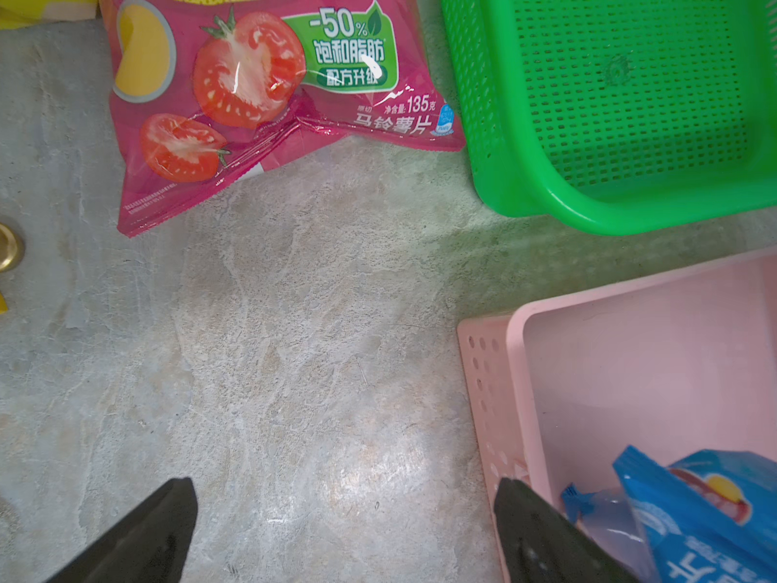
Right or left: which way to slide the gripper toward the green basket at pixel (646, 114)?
right
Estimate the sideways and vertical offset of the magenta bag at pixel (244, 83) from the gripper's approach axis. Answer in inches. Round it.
left by 2 inches and up by 4 inches
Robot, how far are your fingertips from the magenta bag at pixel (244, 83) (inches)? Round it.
approx. 6 inches
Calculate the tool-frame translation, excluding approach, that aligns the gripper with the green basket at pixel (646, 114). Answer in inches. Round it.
right by 11 inches and up by 4 inches
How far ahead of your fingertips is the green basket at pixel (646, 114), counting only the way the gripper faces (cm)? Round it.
approx. 27 centimetres
